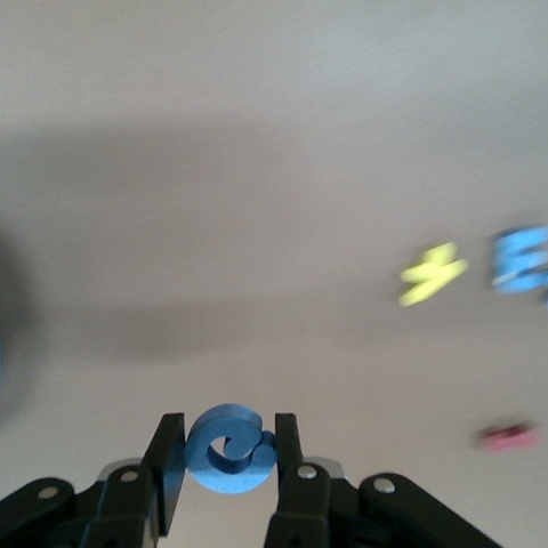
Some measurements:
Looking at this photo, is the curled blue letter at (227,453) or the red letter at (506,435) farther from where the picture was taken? Looks like the red letter.
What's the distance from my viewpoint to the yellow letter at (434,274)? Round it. About 25 centimeters from the camera.
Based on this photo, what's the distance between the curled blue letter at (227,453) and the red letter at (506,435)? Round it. They're about 25 centimeters apart.
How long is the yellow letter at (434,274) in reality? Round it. My estimate is 4 centimeters.
